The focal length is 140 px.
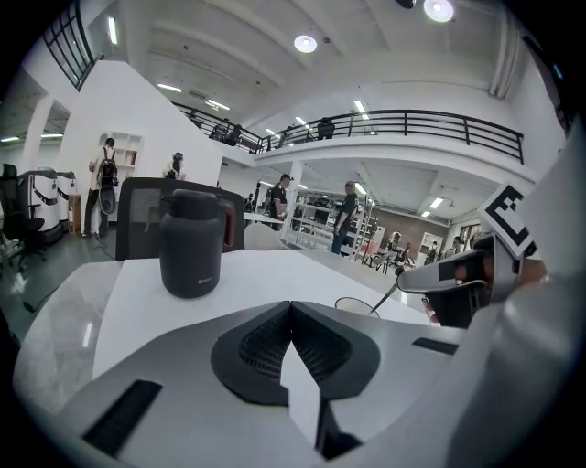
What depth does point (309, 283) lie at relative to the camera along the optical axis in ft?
1.41

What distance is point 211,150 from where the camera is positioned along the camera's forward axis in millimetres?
2703

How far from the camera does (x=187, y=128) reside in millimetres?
2124

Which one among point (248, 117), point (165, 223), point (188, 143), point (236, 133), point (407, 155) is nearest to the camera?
point (165, 223)

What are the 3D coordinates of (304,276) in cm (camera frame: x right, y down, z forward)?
(5.0, 14.7, 47.4)

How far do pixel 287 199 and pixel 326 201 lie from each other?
3.679ft

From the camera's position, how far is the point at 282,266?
51.6 cm

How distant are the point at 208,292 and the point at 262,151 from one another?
20.517 feet

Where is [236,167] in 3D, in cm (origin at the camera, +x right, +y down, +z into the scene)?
(-231.9, -293.4, 543.9)

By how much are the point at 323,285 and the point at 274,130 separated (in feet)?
28.84

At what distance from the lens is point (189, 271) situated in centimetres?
22.1

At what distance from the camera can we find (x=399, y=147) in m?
1.82

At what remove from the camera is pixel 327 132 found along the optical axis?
311.3 cm

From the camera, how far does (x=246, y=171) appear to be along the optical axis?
19.127ft

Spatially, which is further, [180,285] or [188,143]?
[188,143]

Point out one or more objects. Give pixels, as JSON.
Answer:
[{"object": "thin spoon shaft", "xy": [385, 298]}]

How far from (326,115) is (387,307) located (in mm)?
6942

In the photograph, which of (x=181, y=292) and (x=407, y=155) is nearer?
(x=181, y=292)
